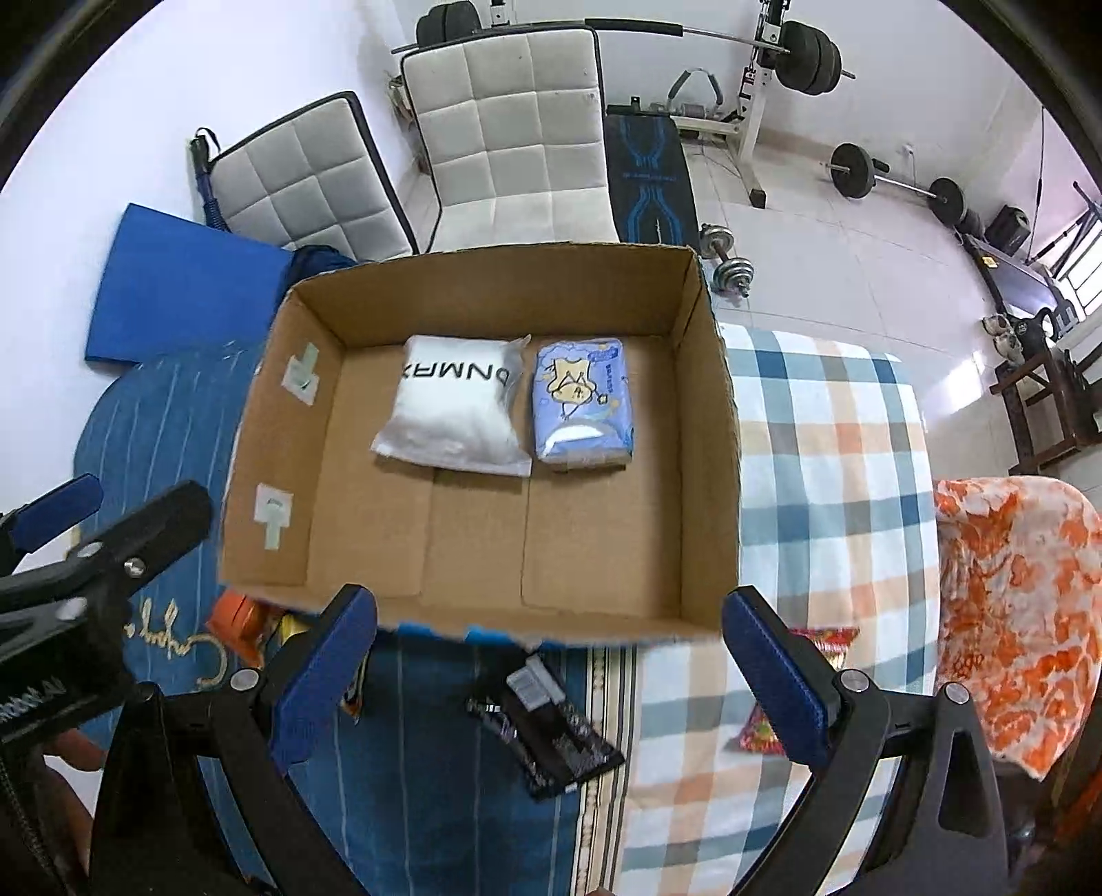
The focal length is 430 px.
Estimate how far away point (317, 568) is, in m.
0.364
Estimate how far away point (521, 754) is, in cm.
30.0
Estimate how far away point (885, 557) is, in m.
0.316
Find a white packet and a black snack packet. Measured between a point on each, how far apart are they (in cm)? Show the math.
White packet: at (449, 418), depth ≈ 33.2 cm
Black snack packet: at (522, 704), depth ≈ 31.0 cm
Offset in the image plane ≈ 24.1 cm
Depth offset = 33.2 - 31.0 = 2.2 cm
Total distance = √(offset in the image plane² + depth offset²) = √(24.1² + 2.2²) = 24.2 cm
